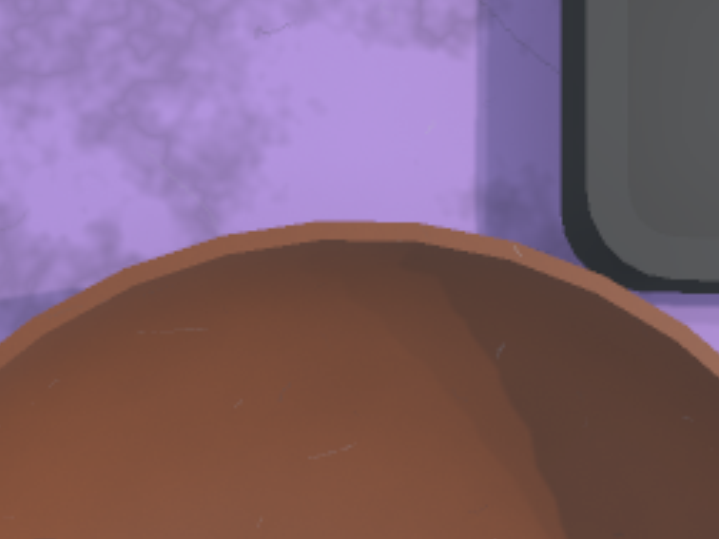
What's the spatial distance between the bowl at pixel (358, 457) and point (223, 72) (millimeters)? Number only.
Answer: 78
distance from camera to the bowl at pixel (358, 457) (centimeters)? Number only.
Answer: 26.1
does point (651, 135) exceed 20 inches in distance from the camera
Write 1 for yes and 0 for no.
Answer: 0
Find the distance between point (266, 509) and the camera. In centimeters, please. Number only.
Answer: 26.0
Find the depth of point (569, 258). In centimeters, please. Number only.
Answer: 27.6
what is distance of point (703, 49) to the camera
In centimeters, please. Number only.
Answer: 28.0
